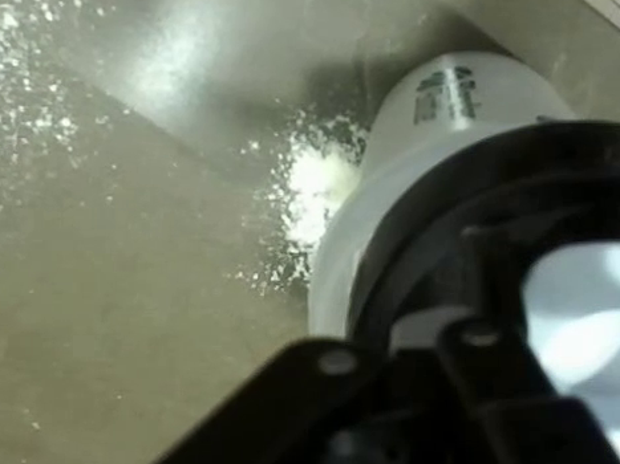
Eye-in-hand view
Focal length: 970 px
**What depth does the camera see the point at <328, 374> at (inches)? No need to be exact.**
5 in

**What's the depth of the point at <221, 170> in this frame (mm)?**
350 mm

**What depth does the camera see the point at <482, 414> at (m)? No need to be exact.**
0.10 m

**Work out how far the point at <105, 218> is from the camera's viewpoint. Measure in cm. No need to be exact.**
36 cm

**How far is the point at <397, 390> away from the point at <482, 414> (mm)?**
24 mm

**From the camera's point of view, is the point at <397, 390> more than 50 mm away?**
yes

